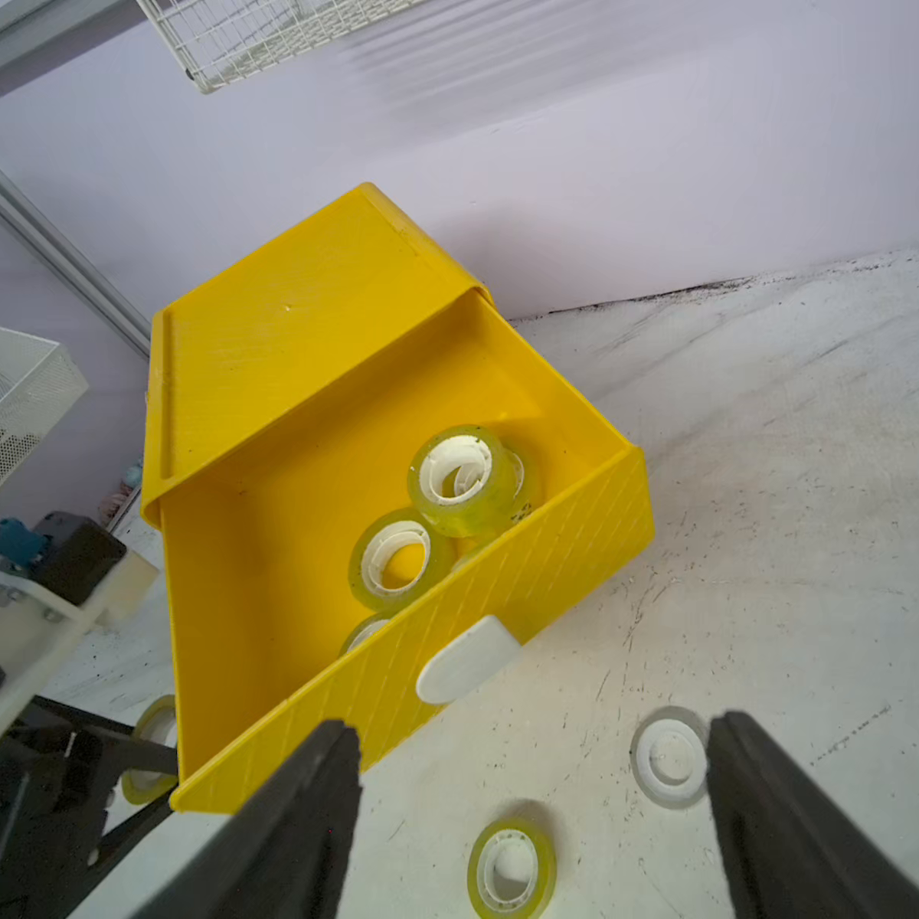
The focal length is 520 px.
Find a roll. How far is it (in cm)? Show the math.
Location: (514, 859)
Opposite edges: (468, 868), (556, 868)
Span in pixels = 556 − 468 = 88 px
Real span ≈ 5.0 cm
Depth = focal length × real span / span in pixels = 520 × 5.0 / 88 = 29.5 cm
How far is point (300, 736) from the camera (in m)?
0.170
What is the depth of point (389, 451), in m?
0.301
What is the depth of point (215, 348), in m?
0.313
